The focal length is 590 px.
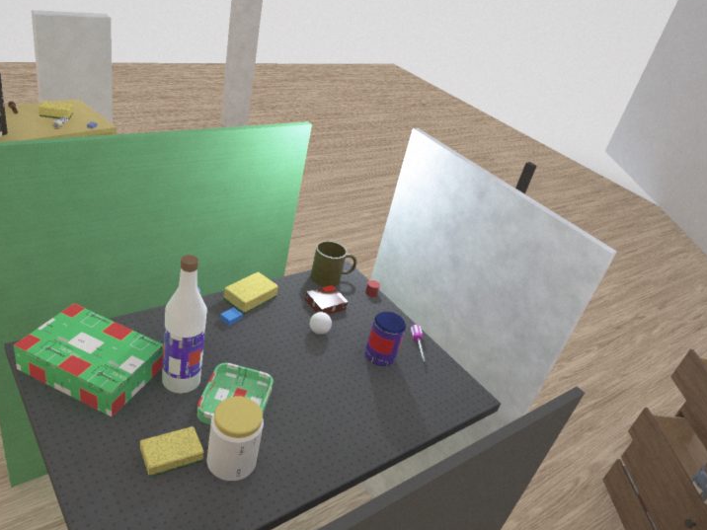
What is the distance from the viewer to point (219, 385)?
120.2 centimetres

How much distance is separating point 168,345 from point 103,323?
0.184 meters

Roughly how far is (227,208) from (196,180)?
152mm

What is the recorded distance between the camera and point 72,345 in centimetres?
112.1

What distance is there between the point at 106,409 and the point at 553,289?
0.964 metres

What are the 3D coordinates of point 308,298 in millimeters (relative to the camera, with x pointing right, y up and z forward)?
(-114, -85, 1486)

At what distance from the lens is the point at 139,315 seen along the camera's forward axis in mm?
1326

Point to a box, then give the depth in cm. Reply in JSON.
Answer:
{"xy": [90, 358], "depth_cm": 110.5}

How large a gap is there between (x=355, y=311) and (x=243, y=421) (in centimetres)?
58.2

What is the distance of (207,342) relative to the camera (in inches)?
51.17

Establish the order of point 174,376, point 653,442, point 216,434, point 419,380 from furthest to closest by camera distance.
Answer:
point 653,442, point 419,380, point 174,376, point 216,434

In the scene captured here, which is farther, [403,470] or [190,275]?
[403,470]

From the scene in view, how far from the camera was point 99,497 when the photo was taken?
37.45 inches

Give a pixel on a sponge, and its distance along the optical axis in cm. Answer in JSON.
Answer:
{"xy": [171, 451], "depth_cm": 102.0}

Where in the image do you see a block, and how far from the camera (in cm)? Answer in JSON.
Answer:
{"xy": [231, 316], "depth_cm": 136.4}

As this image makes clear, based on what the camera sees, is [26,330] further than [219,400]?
Yes

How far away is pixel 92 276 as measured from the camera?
156.8cm

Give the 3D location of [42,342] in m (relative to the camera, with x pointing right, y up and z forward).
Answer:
(-0.597, -0.150, 1.111)

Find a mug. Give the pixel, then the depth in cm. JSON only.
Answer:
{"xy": [329, 266], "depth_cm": 153.3}

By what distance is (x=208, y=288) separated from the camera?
1.852 m

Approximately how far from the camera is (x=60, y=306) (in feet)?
5.119
